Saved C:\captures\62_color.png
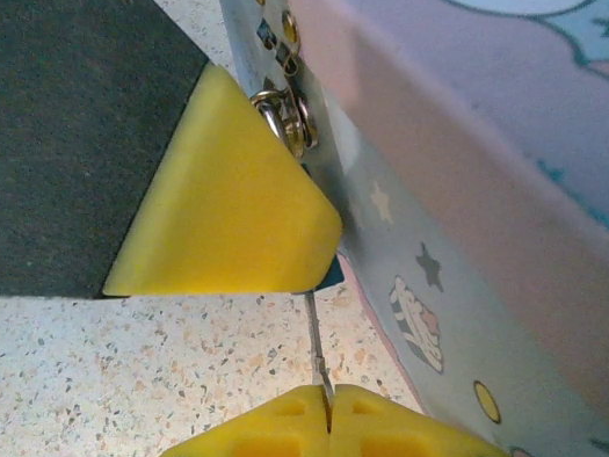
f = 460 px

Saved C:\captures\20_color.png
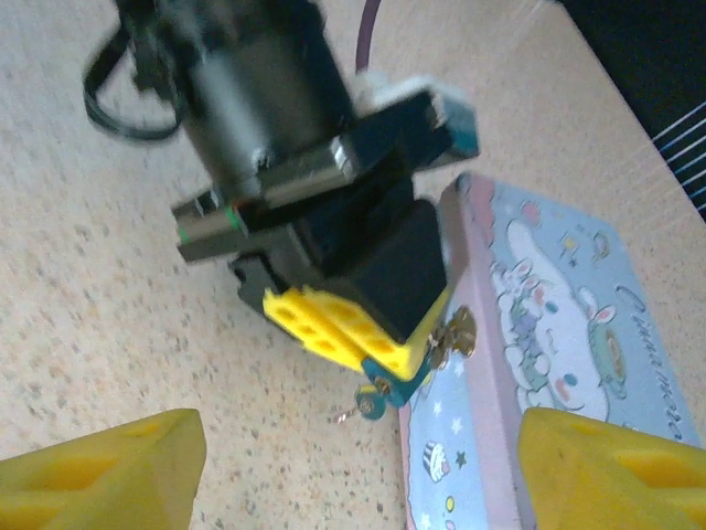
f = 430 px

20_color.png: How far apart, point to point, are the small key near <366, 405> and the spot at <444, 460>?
4.9 centimetres
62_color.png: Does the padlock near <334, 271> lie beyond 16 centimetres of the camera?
no
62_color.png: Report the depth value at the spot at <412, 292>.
7.6 centimetres
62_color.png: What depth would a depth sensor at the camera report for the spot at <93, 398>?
17.1 centimetres
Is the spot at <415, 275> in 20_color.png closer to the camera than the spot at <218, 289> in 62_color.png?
no
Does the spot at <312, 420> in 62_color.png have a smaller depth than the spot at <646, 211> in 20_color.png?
yes
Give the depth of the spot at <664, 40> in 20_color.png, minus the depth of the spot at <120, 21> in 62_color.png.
50.3 centimetres
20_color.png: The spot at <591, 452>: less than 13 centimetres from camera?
yes
